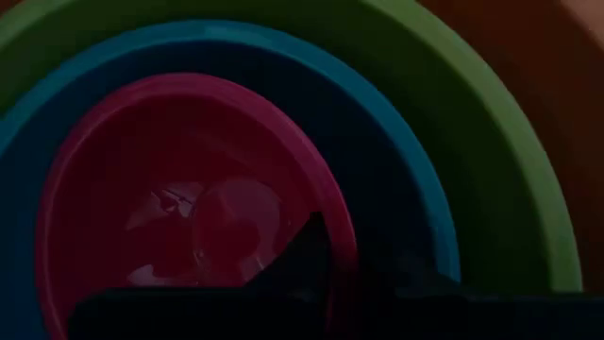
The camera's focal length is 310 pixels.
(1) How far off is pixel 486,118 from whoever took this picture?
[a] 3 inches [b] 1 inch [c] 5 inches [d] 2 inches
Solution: [a]
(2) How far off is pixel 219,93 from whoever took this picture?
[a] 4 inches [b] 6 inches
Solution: [a]
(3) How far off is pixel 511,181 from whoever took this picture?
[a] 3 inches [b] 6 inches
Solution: [a]
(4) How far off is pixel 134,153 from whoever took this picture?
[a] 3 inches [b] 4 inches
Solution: [b]
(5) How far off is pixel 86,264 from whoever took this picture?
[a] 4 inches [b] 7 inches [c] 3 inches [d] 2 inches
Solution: [a]
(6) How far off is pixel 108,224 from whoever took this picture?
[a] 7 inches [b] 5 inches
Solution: [b]
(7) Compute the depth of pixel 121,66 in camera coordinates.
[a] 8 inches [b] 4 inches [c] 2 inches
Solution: [b]
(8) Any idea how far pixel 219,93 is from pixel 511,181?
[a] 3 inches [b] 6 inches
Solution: [a]
